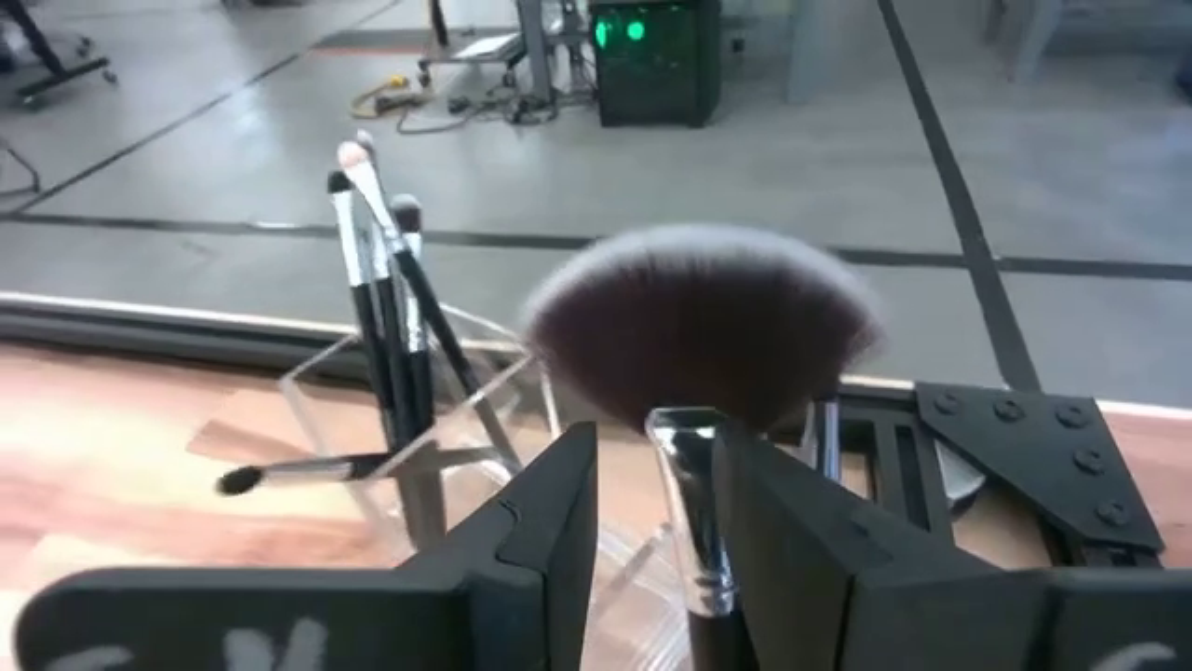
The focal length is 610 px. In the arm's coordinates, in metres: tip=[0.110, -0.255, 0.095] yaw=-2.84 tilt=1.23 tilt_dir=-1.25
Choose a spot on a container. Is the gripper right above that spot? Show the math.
Container: pixel (488, 427)
Where the gripper would land: (656, 452)
Offset right in the picture ≈ -0.046 m
Offset up in the picture ≈ 0.050 m
Picture right, in the arm's axes = (cos(yaw), sin(yaw)) = (cos(-2.84), sin(-2.84)) = (-0.955, -0.297)
Picture up, in the arm's axes = (-sin(yaw), cos(yaw)) = (0.297, -0.955)
Move = offset right × picture right + offset up × picture up = -0.046 × (-0.955, -0.297) + 0.050 × (0.297, -0.955) = (0.059, -0.034) m
New position = tip + move = (0.110, -0.255) + (0.059, -0.034) = (0.169, -0.289) m
Distance to move = √(0.059² + (-0.034)²) = 0.068 m
Lined up (within 0.02 m)? 0.068 ≥ 0.02, so no
